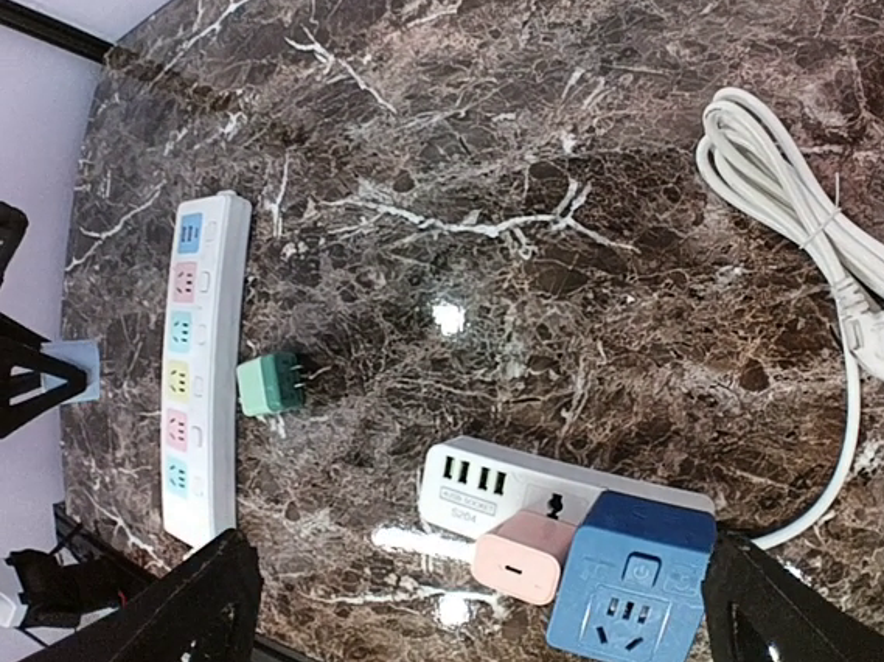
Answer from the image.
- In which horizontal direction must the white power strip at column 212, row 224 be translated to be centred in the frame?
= right
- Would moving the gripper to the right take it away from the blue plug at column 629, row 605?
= nope
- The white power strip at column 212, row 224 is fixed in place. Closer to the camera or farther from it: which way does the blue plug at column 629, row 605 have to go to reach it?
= farther
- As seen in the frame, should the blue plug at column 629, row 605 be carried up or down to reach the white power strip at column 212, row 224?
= up
